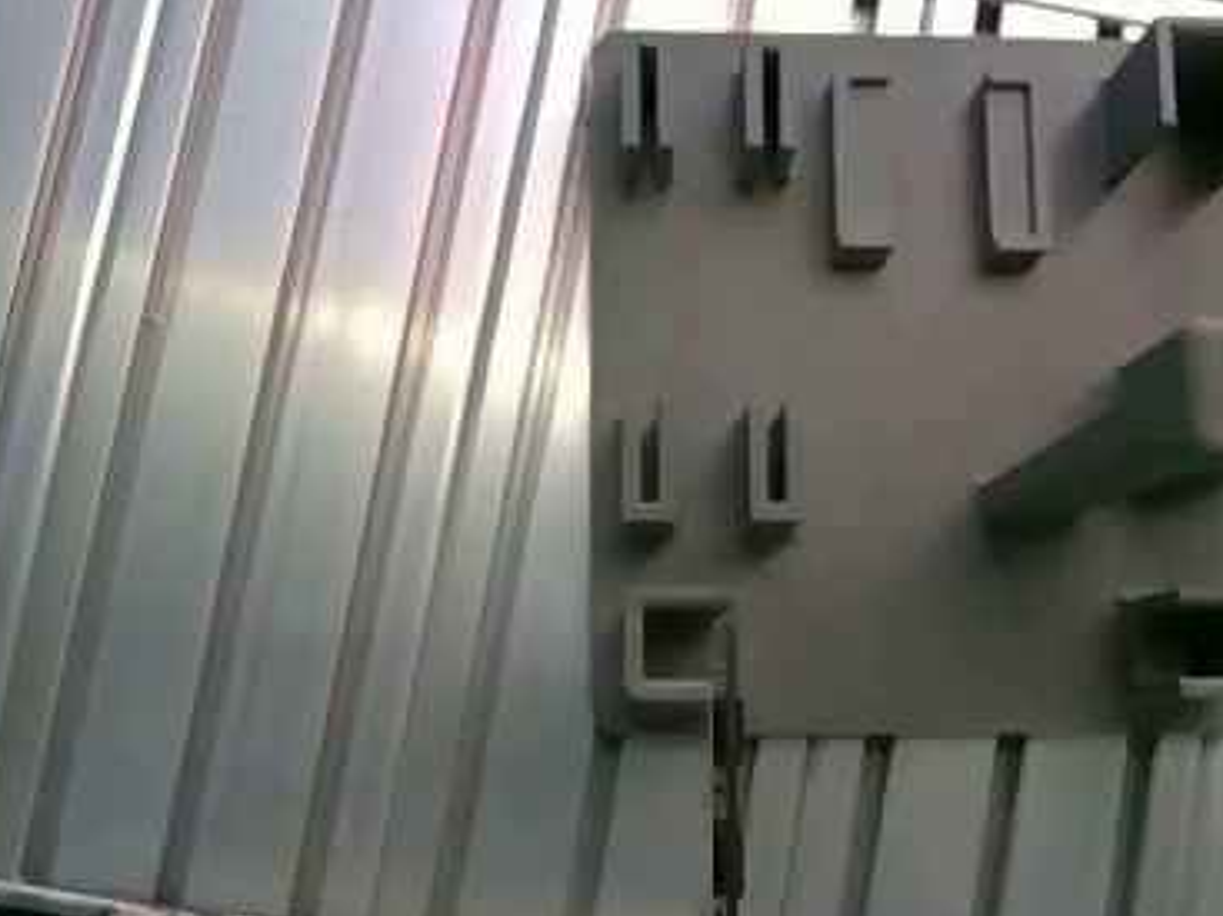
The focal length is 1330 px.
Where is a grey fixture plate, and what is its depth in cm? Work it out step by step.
Location: (851, 314)
Edges: (930, 42), (935, 735)
Apparent size = √((935 − 930)² + (735 − 42)²) = 693 px
Physical size ≈ 21.6 cm
Depth = focal length × physical size ÷ apparent size = 1330 × 21.6 ÷ 693 = 41.5 cm
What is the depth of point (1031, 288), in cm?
40.1
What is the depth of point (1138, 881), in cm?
39.3
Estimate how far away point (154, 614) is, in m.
0.389
